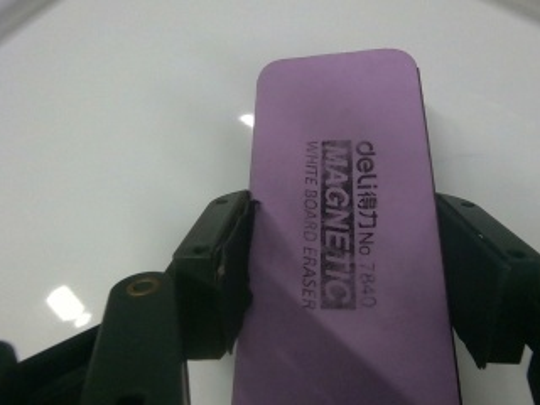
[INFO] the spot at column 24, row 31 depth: 18.3 cm
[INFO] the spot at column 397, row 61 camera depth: 9.5 cm
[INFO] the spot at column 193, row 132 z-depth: 14.9 cm
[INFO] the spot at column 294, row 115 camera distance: 9.5 cm
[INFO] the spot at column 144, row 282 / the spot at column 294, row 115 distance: 5.4 cm
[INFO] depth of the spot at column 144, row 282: 6.7 cm
